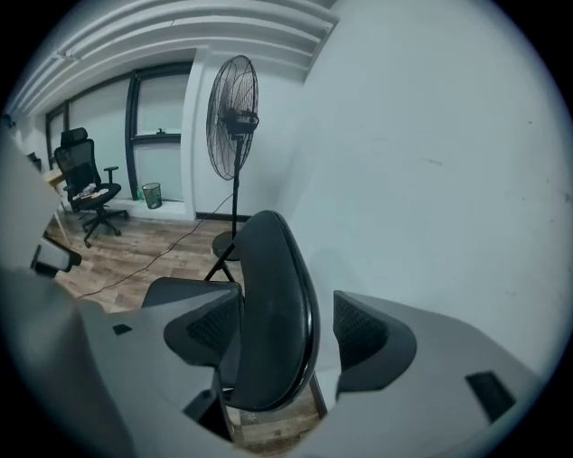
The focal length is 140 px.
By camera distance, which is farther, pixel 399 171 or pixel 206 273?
pixel 206 273

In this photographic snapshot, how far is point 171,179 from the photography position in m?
1.341

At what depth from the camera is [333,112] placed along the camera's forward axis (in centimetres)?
52.1

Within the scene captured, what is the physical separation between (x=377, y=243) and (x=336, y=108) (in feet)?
2.071

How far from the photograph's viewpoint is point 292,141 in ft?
3.745

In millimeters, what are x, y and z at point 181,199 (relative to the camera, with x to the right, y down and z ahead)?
(-1380, -387, 1509)

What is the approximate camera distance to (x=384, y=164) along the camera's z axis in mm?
311

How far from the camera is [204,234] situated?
1299 millimetres

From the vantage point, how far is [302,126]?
911 mm

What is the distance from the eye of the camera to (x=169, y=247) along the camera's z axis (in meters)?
1.035

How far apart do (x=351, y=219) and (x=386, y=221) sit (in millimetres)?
134

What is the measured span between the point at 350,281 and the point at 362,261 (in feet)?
0.285

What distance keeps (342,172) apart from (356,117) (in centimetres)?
22.1

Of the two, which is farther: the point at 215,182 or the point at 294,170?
the point at 215,182

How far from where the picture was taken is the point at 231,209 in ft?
4.945

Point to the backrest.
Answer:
[274, 314]

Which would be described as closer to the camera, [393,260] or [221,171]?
[393,260]

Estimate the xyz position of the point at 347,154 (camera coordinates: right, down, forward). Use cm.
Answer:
(23.3, -28.5, 45.6)
